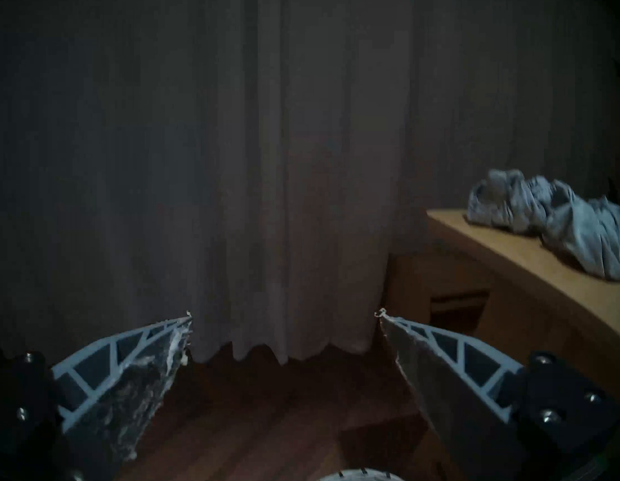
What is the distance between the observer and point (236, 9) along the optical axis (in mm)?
614

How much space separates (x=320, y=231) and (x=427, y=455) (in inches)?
26.01

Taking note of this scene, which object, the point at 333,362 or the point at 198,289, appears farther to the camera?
the point at 333,362

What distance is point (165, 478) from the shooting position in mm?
590

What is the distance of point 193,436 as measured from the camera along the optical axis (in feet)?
2.371

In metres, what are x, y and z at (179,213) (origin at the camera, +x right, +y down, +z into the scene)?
(-0.394, -0.082, 0.790)

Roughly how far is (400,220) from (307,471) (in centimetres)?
85.3

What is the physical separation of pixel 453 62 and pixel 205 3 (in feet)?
2.558

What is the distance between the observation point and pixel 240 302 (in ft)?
3.111

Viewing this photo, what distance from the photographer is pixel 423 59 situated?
80.7cm

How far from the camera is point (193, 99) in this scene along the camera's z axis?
692 mm

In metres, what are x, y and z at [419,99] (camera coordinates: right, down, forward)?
(0.356, -0.457, 0.851)

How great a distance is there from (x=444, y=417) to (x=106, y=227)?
92.1 cm

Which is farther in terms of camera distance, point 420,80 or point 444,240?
point 420,80

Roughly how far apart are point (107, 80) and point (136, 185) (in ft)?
0.970

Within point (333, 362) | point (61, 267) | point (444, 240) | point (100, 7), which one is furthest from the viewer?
point (333, 362)

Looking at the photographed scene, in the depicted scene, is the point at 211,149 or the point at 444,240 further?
the point at 211,149

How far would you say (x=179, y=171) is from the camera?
2.453 ft

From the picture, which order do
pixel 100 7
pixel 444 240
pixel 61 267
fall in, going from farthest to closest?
1. pixel 61 267
2. pixel 100 7
3. pixel 444 240

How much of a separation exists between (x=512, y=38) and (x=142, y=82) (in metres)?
1.221

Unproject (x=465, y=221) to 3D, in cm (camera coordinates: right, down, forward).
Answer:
(18.2, -2.2, 31.3)

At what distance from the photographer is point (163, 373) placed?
81 mm

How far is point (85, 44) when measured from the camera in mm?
542
